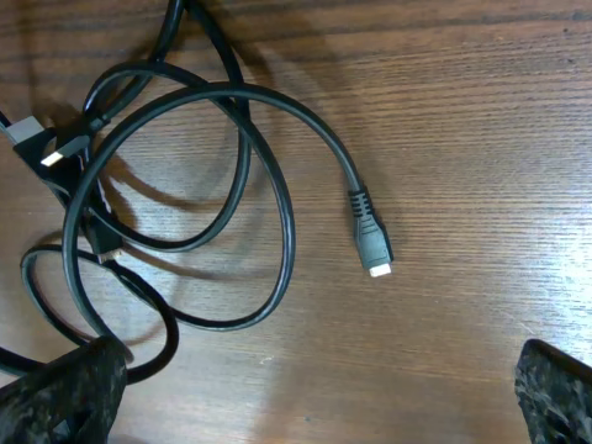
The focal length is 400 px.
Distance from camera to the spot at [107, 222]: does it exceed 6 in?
yes
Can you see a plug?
yes
